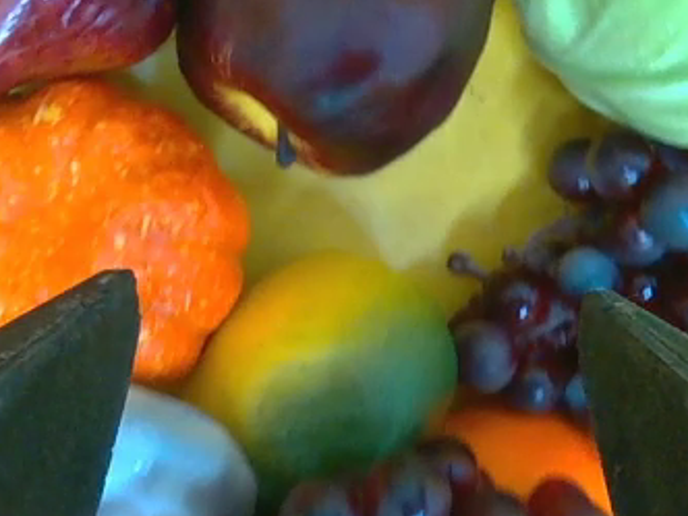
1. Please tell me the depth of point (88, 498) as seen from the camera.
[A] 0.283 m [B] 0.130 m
B
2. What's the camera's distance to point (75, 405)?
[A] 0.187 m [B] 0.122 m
B
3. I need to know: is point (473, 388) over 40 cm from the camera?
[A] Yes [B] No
B
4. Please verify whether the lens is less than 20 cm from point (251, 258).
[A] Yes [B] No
B
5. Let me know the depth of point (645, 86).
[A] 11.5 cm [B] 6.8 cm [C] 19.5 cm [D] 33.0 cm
C
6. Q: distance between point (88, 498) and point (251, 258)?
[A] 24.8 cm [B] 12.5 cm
B
